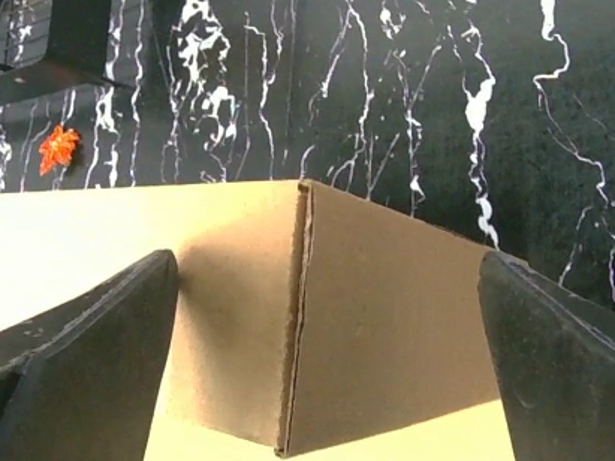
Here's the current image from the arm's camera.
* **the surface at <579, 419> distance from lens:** 3.6 inches
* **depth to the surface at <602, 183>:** 10.2 inches
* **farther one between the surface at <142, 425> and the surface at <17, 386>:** the surface at <142, 425>
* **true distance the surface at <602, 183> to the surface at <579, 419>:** 7.8 inches
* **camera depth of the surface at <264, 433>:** 5.1 inches
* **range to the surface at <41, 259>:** 7.5 inches
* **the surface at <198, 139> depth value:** 16.4 inches
